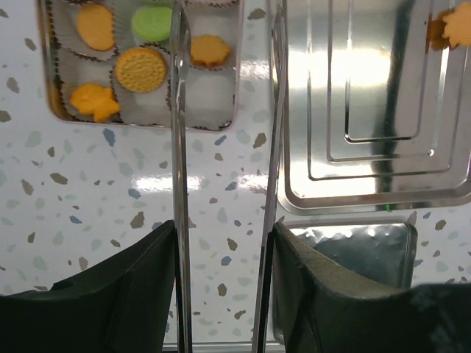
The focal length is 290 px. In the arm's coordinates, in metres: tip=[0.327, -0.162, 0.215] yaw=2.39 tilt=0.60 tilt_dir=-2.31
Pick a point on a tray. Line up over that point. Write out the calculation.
Tray: pixel (72, 65)
Spot straight below the gripper: (231, 158)
Error right in the picture ≈ -0.166 m
Error up in the picture ≈ 0.100 m
Picture right, in the arm's axes = (cos(yaw), sin(yaw)) = (cos(2.39), sin(2.39)) = (-0.731, 0.683)
Picture up, in the arm's axes = (-sin(yaw), cos(yaw)) = (-0.683, -0.731)
Move = error right × picture right + error up × picture up = -0.166 × (-0.731, 0.683) + 0.100 × (-0.683, -0.731) = (0.053, -0.186) m
Goal = tip + move = (0.327, -0.162) + (0.053, -0.186) = (0.380, -0.348) m
Distance to move = √(0.053² + (-0.186)²) = 0.193 m
Lined up before the move (within 0.02 m)? 0.193 ≥ 0.02, so no
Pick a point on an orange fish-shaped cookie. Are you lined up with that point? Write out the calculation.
Orange fish-shaped cookie: pixel (92, 99)
Spot straight below the gripper: (231, 158)
Error right in the picture ≈ -0.141 m
Error up in the picture ≈ 0.066 m
Picture right, in the arm's axes = (cos(yaw), sin(yaw)) = (cos(2.39), sin(2.39)) = (-0.731, 0.683)
Picture up, in the arm's axes = (-sin(yaw), cos(yaw)) = (-0.683, -0.731)
Move = error right × picture right + error up × picture up = -0.141 × (-0.731, 0.683) + 0.066 × (-0.683, -0.731) = (0.058, -0.145) m
Goal = tip + move = (0.327, -0.162) + (0.058, -0.145) = (0.385, -0.307) m
Distance to move = √(0.058² + (-0.145)²) = 0.156 m
Lined up (within 0.02 m)? 0.156 ≥ 0.02, so no
